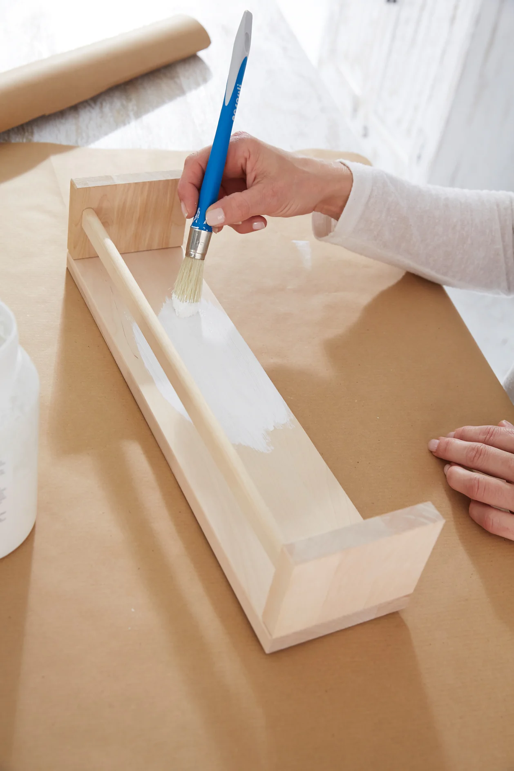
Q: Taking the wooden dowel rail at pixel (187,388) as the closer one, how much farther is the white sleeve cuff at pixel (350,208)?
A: ~7.5 in.
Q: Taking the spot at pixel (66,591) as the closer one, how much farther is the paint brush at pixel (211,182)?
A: ~6.0 in.
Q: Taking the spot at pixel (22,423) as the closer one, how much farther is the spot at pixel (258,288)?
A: ~11.4 in.
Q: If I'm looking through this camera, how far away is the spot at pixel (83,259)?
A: ~32.8 in.
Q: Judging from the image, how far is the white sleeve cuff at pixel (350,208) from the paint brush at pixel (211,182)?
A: ~5.5 in.
